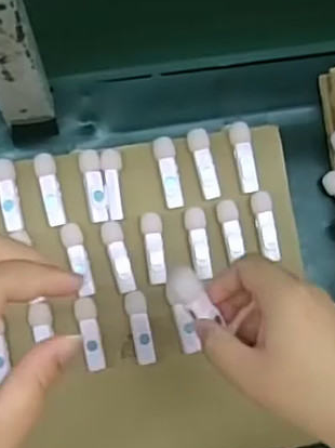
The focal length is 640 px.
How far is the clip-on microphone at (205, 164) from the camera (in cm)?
58.2
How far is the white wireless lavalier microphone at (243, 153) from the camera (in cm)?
58.7
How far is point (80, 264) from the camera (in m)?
0.56
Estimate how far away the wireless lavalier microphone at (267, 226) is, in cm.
58.2
